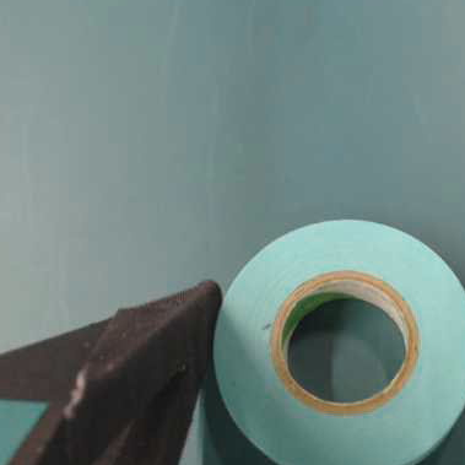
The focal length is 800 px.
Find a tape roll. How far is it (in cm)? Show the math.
Position in the image: (361, 442)
Opposite edges: (253, 443), (439, 257)
Apparent size = sqrt((439 - 253)^2 + (443 - 257)^2) = 263 px
True size: about 5.3 cm
Depth = focal length * true size / apparent size = 800 * 5.3 / 263 = 16.1 cm
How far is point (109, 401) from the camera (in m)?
0.107
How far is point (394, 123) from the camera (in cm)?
18.9
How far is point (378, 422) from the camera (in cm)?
15.4
